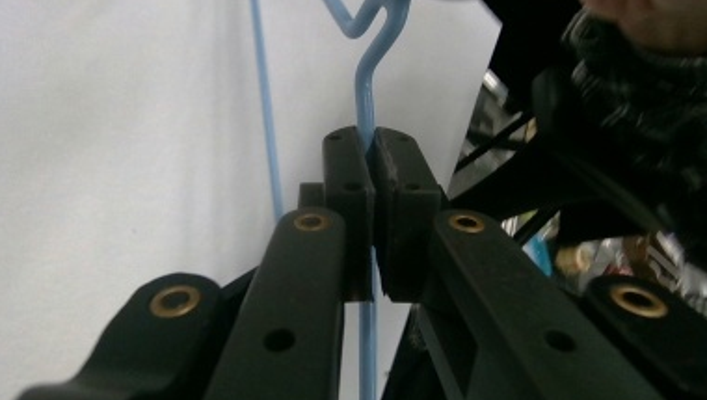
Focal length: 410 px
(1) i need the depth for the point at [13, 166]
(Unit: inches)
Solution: 6.2
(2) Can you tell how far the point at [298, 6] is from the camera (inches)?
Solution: 11.1
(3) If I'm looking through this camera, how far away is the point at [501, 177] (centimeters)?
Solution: 49.7
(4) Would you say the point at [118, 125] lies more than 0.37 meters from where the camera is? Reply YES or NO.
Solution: NO
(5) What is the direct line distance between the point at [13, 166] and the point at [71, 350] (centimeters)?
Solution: 7.8
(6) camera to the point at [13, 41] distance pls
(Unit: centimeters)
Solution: 17.1
